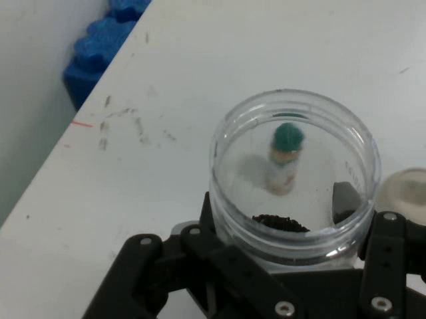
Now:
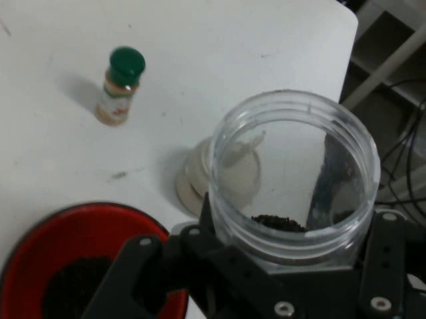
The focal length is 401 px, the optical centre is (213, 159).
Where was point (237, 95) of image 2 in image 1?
[392, 121]
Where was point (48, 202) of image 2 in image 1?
hidden
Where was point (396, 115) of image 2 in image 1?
out of view
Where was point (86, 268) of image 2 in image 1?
out of view
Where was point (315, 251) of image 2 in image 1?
moved
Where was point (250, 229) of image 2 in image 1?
moved
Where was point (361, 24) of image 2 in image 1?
out of view
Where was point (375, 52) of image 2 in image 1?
out of view
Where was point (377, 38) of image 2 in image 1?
out of view
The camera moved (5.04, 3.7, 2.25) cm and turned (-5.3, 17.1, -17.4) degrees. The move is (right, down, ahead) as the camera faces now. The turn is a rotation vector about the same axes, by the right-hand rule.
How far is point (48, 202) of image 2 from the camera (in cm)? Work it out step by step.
Same point in image 1: hidden, so can't triangulate
Estimated depth ≈ 41.0 cm
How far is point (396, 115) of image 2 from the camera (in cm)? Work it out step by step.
Same point in image 1: out of view, so can't triangulate
Estimated depth ≈ 150.5 cm
